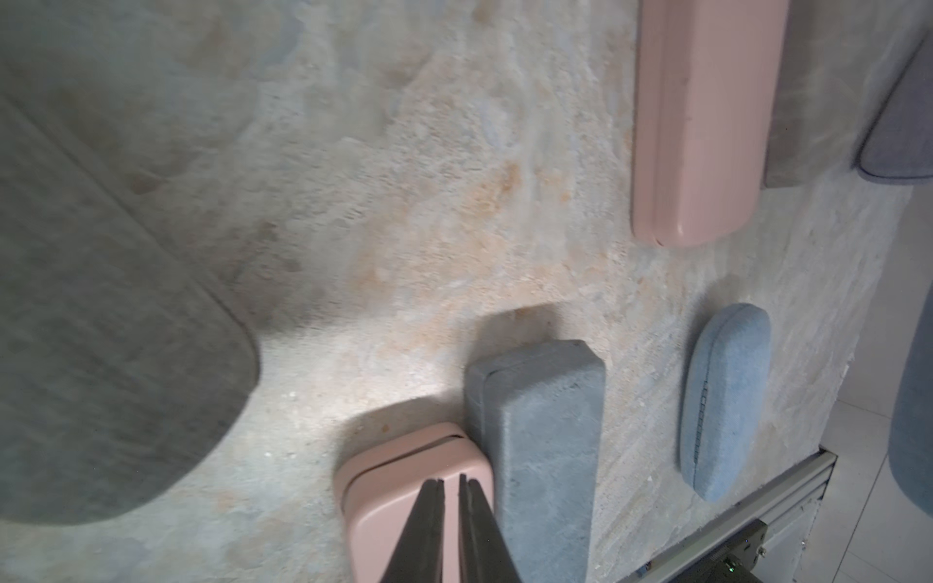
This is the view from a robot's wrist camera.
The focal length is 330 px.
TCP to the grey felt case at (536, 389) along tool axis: 4.9 centimeters
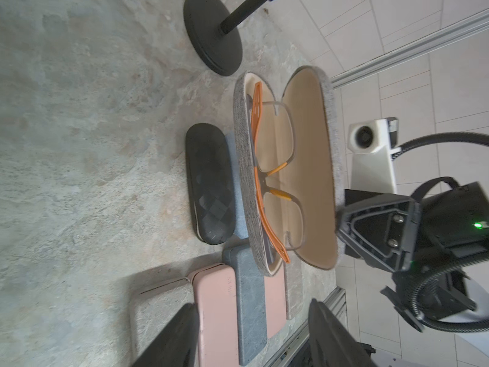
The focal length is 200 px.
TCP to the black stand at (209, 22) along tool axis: 33.4 centimeters
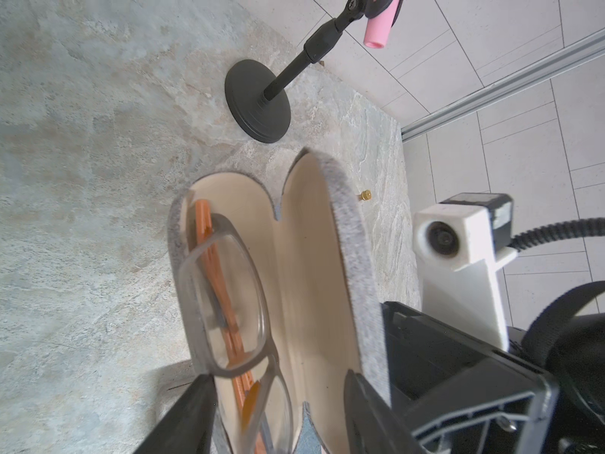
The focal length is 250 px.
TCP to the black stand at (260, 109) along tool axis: 34.9 centimeters
